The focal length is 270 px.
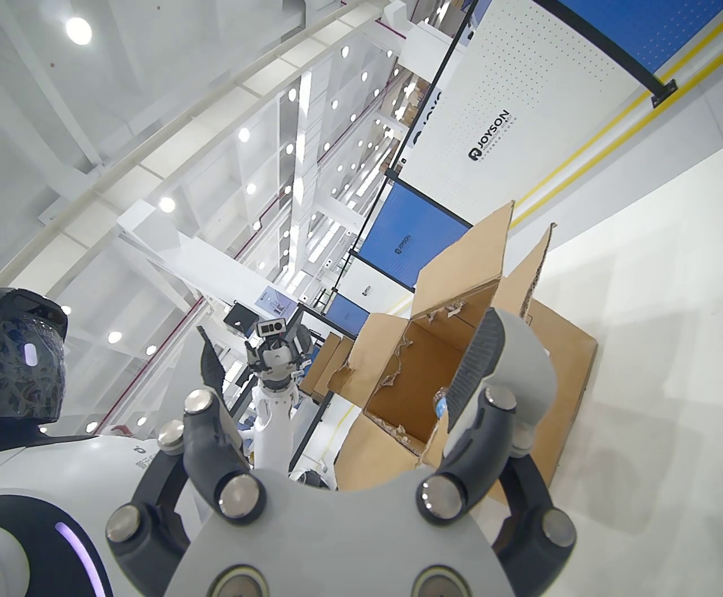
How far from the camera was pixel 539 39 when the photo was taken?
1394 millimetres

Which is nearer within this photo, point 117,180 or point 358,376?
point 358,376

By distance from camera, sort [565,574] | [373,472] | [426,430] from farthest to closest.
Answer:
[426,430], [373,472], [565,574]

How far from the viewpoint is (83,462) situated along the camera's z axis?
0.333m

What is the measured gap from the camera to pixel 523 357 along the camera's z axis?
8.0 centimetres

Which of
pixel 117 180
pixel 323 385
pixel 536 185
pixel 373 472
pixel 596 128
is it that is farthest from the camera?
pixel 117 180

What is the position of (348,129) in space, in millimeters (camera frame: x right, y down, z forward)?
(-151, -4021, 6387)

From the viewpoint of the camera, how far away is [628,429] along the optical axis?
0.855 ft

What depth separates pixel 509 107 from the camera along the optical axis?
1.755 m

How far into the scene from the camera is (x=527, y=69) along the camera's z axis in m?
1.538

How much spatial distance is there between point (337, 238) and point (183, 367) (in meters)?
7.191

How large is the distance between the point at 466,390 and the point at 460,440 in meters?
0.017

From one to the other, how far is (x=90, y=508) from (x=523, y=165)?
2.681 m

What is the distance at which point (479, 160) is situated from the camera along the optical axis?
2161 mm

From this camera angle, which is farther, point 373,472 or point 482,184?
point 482,184

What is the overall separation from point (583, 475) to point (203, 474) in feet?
1.271

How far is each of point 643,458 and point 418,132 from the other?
2.495m

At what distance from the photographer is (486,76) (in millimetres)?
1667

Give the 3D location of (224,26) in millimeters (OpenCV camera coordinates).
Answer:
(-1765, -3704, 3404)

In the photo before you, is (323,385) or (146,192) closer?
(323,385)

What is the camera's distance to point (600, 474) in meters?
0.265

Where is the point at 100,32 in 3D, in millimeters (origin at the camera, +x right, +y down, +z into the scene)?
(-2585, -2723, 2384)

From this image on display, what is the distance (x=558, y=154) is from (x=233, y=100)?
163.71 inches
